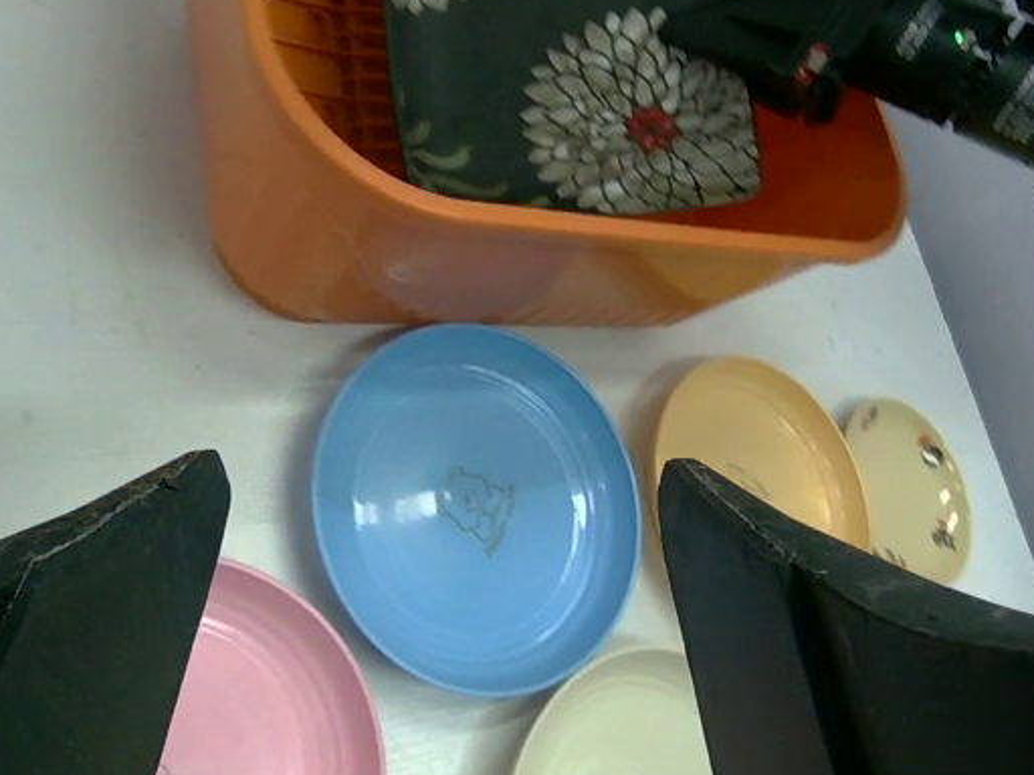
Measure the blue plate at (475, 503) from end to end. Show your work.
Actual span ~ 19.5 cm
Edge pixels: (476, 327), (476, 693)
Span in pixels = 693 - 327 = 366 px
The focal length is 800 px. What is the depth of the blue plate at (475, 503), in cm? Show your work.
Distance from the camera = focal length * actual span / span in pixels = 800 * 19.5 / 366 = 42.6 cm
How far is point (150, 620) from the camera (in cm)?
11.6
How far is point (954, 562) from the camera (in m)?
0.626
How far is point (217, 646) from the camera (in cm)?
35.4
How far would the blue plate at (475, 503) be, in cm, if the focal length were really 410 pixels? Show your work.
Distance from the camera = focal length * actual span / span in pixels = 410 * 19.5 / 366 = 21.8 cm
